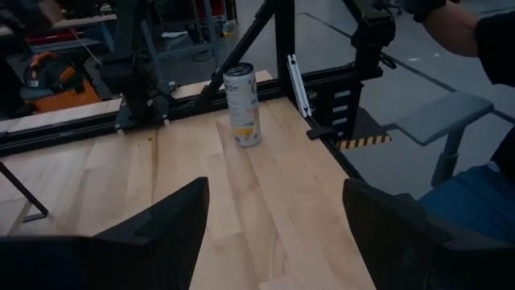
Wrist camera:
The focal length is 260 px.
fingers to the can at x=240, y=84 how far
Answer in millimetres. No need to be exact. Format: JSON

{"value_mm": 361}

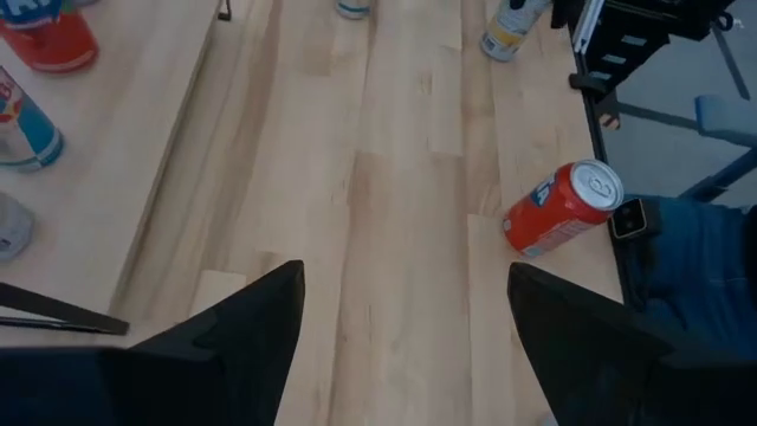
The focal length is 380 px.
fingers to the red can at x=53, y=43 how far
Answer in millimetres. No need to be exact. Format: JSON

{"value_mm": 412}

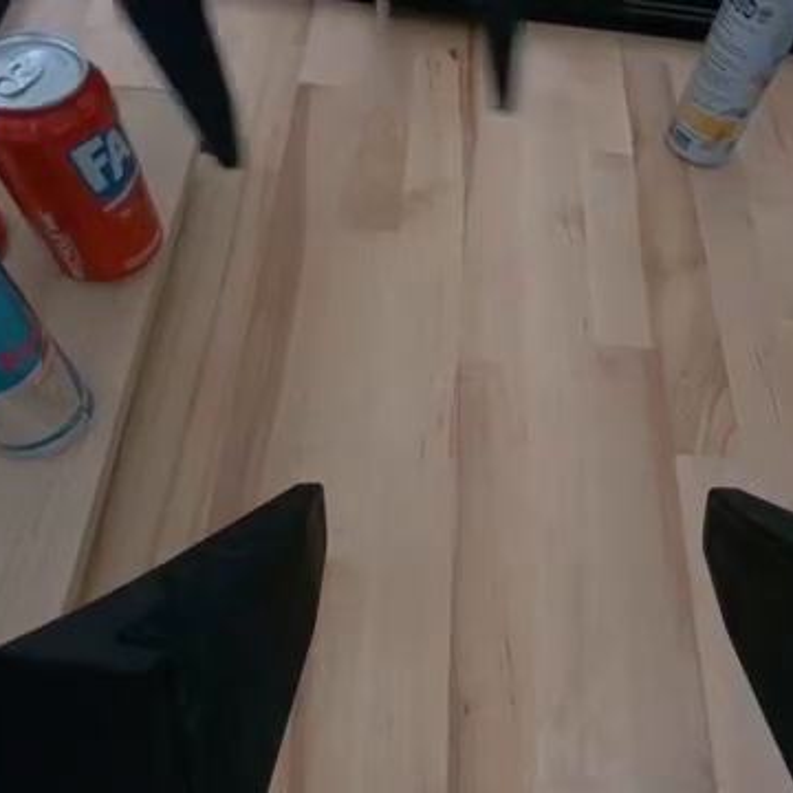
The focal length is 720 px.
fingers to the silver lid at x=20, y=73 how far
Answer in millimetres. No need to be exact. Format: JSON

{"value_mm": 355}

